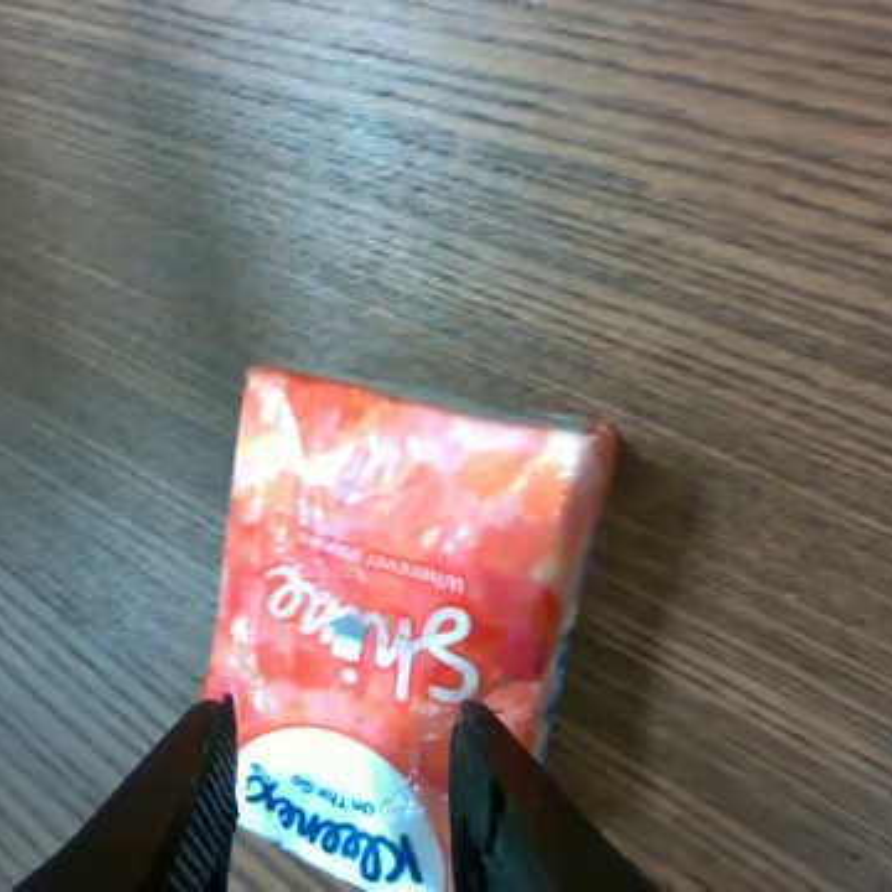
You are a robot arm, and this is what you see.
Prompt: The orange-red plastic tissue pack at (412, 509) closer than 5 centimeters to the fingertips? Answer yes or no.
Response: yes

